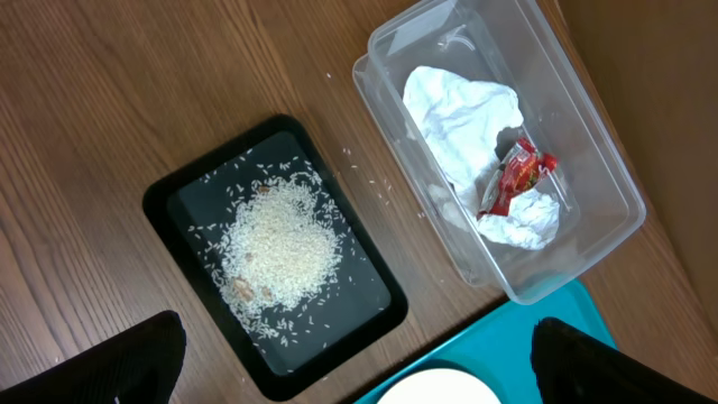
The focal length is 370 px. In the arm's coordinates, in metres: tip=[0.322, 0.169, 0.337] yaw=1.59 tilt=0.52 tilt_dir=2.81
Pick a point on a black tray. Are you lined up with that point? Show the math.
Black tray: at (187, 200)
Spot straight below the gripper: (304, 241)
Gap right in the image ~ -0.130 m
Gap up in the image ~ 0.047 m
Image right, in the arm's axes = (cos(yaw), sin(yaw)) = (cos(1.59), sin(1.59)) = (-0.019, 1.000)
Image up, in the arm's axes = (-sin(yaw), cos(yaw)) = (-1.000, -0.019)
Move = gap right * image right + gap up * image up = -0.130 * (-0.019, 1.000) + 0.047 * (-1.000, -0.019) = (-0.045, -0.131) m
New position = tip + move = (0.322, 0.169) + (-0.045, -0.131) = (0.277, 0.038) m
Length of the move = sqrt((-0.045)**2 + (-0.131)**2) = 0.139 m
Lined up (within 0.02 m)? 0.139 >= 0.02, so no
